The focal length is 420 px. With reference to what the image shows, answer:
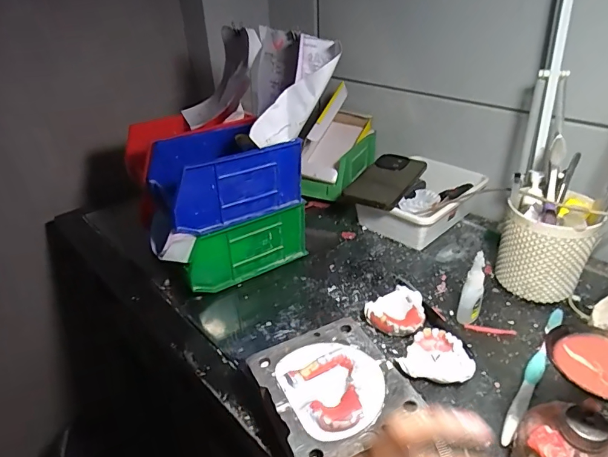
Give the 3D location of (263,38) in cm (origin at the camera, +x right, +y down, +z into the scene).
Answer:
(-4.9, -23.0, 51.4)

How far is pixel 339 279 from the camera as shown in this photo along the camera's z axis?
1.795 feet

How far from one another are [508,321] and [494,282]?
0.069 meters

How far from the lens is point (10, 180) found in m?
0.734

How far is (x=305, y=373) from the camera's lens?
38.1cm

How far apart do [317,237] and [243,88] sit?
28.9cm

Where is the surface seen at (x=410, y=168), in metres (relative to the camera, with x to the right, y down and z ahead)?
(0.166, -0.093, 0.658)

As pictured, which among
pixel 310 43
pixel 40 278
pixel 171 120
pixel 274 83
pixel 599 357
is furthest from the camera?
pixel 40 278

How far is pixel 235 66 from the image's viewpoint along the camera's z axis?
1.803 feet

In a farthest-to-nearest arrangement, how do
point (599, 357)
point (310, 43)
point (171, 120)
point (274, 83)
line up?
point (171, 120)
point (274, 83)
point (310, 43)
point (599, 357)

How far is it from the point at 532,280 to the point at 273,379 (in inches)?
12.35

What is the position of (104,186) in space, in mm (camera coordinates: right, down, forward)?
(-361, -76, 769)

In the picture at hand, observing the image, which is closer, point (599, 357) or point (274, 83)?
point (599, 357)

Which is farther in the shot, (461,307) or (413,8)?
(413,8)

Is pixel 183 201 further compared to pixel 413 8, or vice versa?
pixel 413 8

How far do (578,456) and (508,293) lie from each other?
0.241 metres

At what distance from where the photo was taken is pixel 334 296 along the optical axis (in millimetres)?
519

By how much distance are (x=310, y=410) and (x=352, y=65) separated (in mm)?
811

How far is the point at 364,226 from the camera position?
0.645 metres

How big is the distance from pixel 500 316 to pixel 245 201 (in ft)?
1.057

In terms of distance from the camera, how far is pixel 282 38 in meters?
0.486

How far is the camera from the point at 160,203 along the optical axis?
0.516 m

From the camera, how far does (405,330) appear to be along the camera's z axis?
17.61 inches
